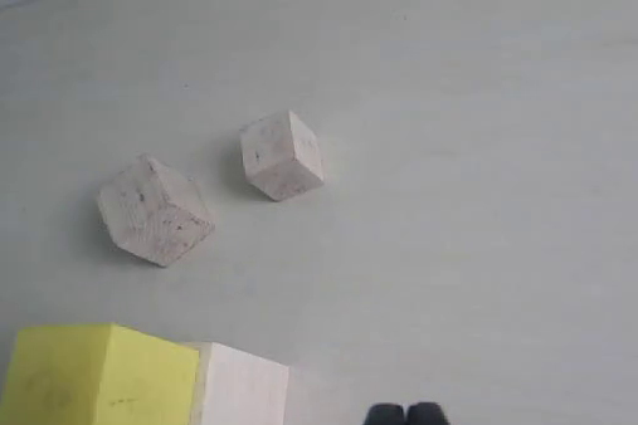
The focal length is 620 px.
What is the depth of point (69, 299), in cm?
49.7
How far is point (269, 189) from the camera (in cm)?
42.9
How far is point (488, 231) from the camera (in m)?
0.375
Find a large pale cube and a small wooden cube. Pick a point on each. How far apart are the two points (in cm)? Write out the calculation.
Large pale cube: pixel (155, 214), depth ~ 41.9 cm
Small wooden cube: pixel (278, 145), depth ~ 40.8 cm
Offset across the image ~ 9.6 cm
Depth offset = 41.9 - 40.8 = 1.1 cm
Total distance = sqrt(offset across the image**2 + depth offset**2) = sqrt(9.6**2 + 1.1**2) = 9.7 cm
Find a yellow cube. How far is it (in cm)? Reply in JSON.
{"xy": [93, 392], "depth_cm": 27.2}
